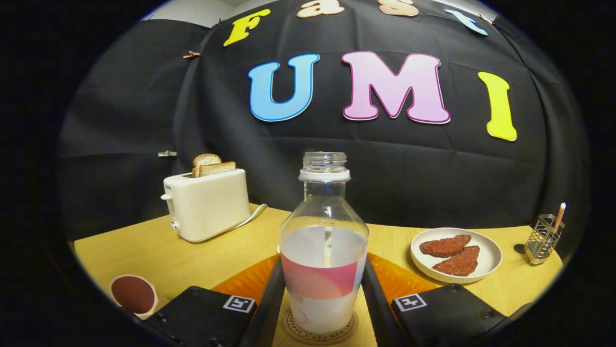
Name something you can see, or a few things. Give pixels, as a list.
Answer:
- round cork coaster (323,338)

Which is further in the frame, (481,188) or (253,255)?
(481,188)

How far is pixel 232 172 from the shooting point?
0.45 m

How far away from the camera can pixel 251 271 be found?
4.19 inches

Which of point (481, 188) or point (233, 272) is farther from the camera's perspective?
point (481, 188)

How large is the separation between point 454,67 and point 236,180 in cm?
77.7

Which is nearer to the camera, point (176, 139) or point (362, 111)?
point (362, 111)

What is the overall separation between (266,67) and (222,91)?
269 millimetres

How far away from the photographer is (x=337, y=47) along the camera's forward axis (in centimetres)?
50.0

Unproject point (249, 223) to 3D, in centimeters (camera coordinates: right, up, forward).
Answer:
(-16.5, -15.6, 48.1)

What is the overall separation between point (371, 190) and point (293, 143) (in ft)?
1.02

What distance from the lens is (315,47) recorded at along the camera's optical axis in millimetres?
532

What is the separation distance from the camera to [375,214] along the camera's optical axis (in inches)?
20.88

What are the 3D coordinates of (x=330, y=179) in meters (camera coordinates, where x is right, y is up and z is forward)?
(0.012, -0.004, 0.103)

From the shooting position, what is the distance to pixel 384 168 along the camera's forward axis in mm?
502

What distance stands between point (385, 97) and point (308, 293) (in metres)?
0.56

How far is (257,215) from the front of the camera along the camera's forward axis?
538 mm

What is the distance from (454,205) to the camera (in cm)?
42.1
